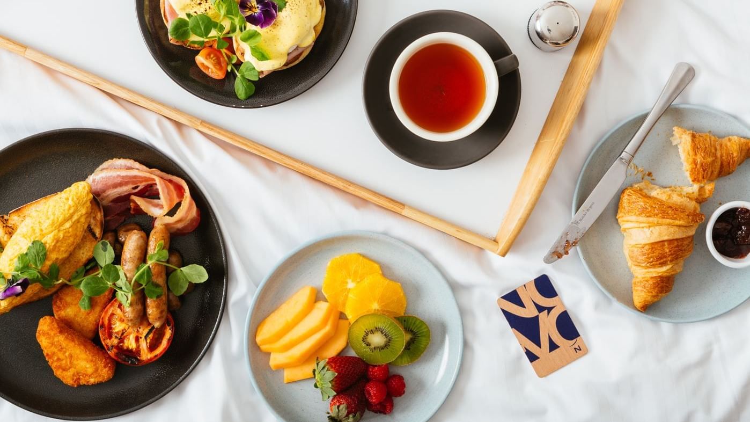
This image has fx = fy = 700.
[request] Depth reading at pixel <336, 38>? (Unit: centimeters) No need to be exact.
[reply] approx. 66 cm
[request] What's the z-distance of the butter knife from the camera? (Unit: centimeters) No need to be exact.
[reply] approx. 67 cm
[request] what is distance of the black ceramic plate at <392, 123> to the camera
(Unit: centimeters) No need to be exact.
[reply] approx. 66 cm
[request] Along the viewing direction, how far away is pixel <26, 8>? (Unit: centimeters) No need to be exact.
[reply] approx. 69 cm
[request] Along the viewing direction, how far away is the croissant at <657, 235>? (Unit: centimeters) No need to be exact.
[reply] approx. 65 cm
[request] What's the depth to the white teacup? (Unit: centimeters) No need to be exact.
[reply] approx. 63 cm
[request] Report the depth value at the light blue plate at <419, 303>. (Unit: centimeters) No need to be exact.
[reply] approx. 71 cm
